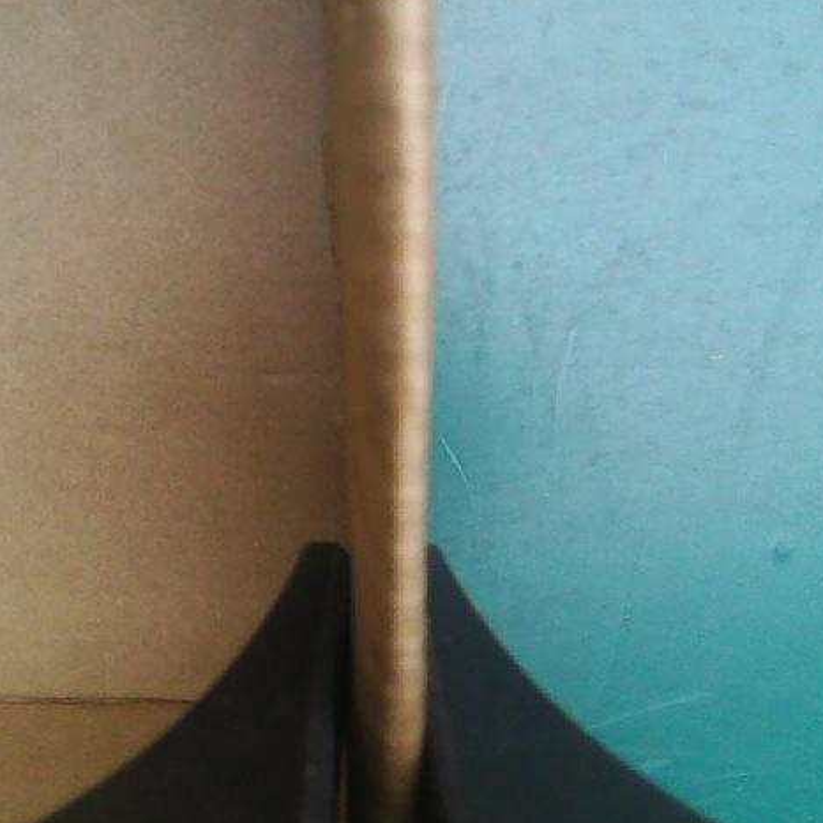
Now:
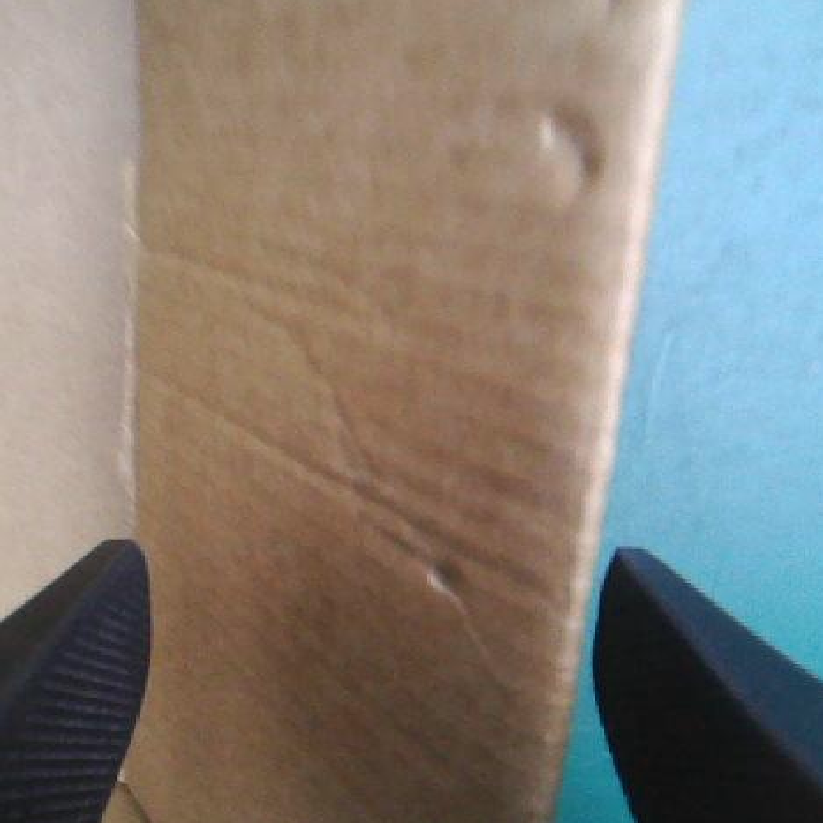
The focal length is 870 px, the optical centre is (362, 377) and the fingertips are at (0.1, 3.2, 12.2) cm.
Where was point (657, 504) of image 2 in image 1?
[571, 499]
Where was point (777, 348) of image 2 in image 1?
[679, 340]
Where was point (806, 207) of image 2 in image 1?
[699, 203]
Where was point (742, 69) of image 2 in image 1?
[628, 72]
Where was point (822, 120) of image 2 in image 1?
[708, 120]
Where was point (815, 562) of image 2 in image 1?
[730, 548]
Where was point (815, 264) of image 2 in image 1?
[711, 257]
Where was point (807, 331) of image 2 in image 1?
[708, 321]
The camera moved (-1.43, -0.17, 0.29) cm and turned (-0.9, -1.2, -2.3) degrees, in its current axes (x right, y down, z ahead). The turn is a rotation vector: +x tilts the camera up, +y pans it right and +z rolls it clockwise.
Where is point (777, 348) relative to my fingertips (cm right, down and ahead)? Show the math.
Same point in image 1: (679, 340)
Lens distortion: small
Without the rotation = (679, 340) rotated by (0.9, 1.2, 2.3) degrees = (702, 339)
Shift in x = 702 - 777 = -75 px
Pixels from centre = 702 - 362 = 340 px
Depth = (focal length × move right - pixels from centre × move ahead) / shift = (870 × (-1.43) - 340 × 0.29) / (-75) = (-1244.1 - 98.6) / (-75) = -1342.7 / (-75) = 17.9 cm
Right of the camera = (x - centre x) × depth / focal length = (777 - 362) × 17.9 / 870 = 8.5 cm
Down from the camera = (y - centre y) × depth / focal length = (348 - 377) × 17.9 / 870 = -0.6 cm
Offset = (right, down, depth) - fingertips = (8.5, -0.6, 17.9) - (0.1, 3.2, 12.2) = (8.4, -3.8, 5.7) cm
Between the fingers? no
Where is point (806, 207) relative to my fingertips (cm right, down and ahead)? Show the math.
Same point in image 1: (699, 203)
Lens distortion: small
Without the rotation = (699, 203) rotated by (0.9, 1.2, 2.3) degrees = (728, 201)
Shift in x = 728 - 806 = -78 px
Pixels from centre = 728 - 362 = 366 px
Depth = (focal length × move right - pixels from centre × move ahead) / shift = (870 × (-1.43) - 366 × 0.29) / (-78) = (-1244.1 - 106.14) / (-78) = -1350.24 / (-78) = 17.3 cm
Right of the camera ≈ 8.7 cm
Down from the camera ≈ -3.3 cm
Offset = (right, down, depth) - fingertips = (8.7, -3.3, 17.3) - (0.1, 3.2, 12.2) = (8.6, -6.5, 5.1) cm
Between the fingers? no
